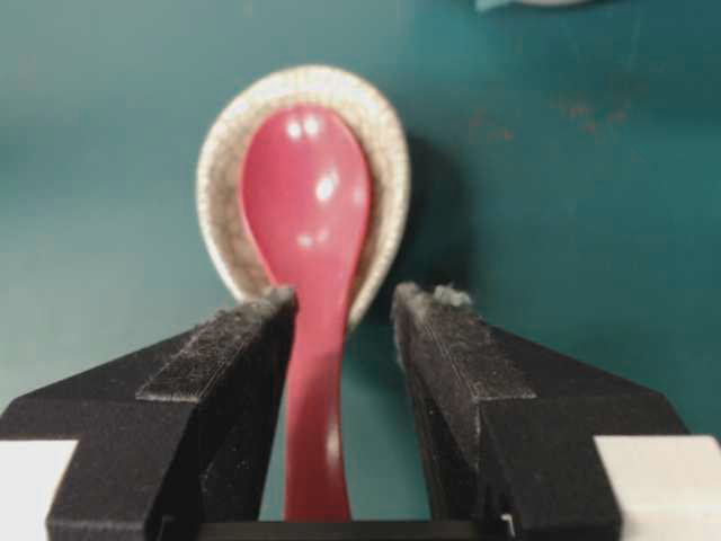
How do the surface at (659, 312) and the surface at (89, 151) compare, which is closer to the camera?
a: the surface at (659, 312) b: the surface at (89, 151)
a
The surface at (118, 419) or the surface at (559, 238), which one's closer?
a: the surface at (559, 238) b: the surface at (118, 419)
b
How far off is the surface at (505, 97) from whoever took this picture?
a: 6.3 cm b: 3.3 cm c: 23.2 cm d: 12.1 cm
c
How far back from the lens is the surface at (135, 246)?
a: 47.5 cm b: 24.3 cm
b
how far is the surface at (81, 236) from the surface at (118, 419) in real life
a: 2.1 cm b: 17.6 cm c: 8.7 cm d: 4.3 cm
b
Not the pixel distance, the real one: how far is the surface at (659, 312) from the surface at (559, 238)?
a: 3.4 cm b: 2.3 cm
a
